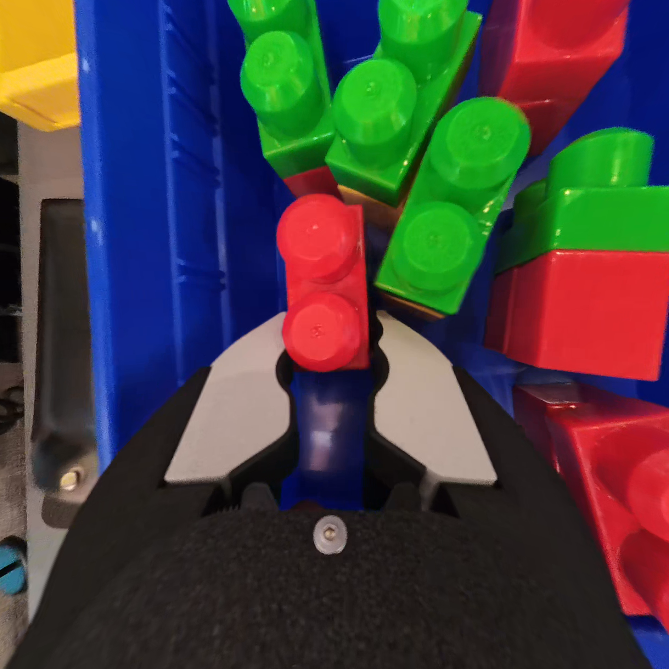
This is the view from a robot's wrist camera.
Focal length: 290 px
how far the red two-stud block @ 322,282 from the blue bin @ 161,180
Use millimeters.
The distance is about 69 mm.

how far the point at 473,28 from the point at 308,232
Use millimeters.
The distance is about 92 mm.

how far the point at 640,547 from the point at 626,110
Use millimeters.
The distance is about 182 mm.

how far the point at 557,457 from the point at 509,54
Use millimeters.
The distance is about 149 mm.

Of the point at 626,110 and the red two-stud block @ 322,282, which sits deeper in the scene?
Looks like the point at 626,110.

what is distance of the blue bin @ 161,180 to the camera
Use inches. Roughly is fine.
The camera is 4 in from the blue bin @ 161,180.

